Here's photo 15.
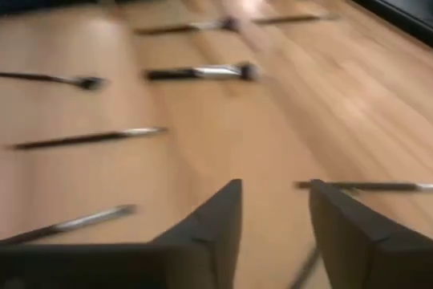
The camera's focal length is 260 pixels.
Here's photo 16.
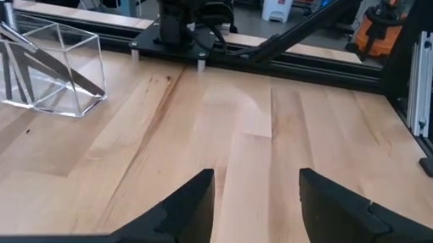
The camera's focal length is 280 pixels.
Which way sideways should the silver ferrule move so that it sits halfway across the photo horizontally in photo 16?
Right.

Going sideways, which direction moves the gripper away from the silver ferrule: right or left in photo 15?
Right.

